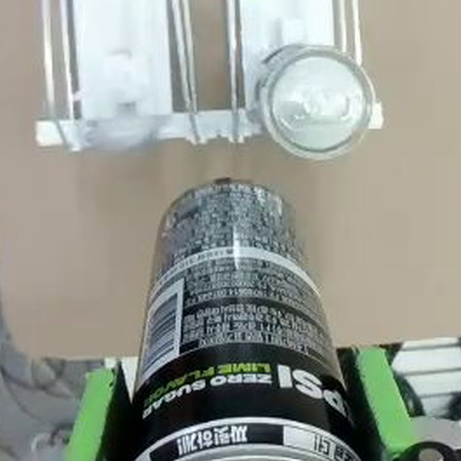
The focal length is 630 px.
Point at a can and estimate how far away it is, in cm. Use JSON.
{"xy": [314, 93], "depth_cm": 30.1}
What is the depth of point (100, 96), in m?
0.438
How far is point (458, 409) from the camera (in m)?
0.630
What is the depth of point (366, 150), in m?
0.452
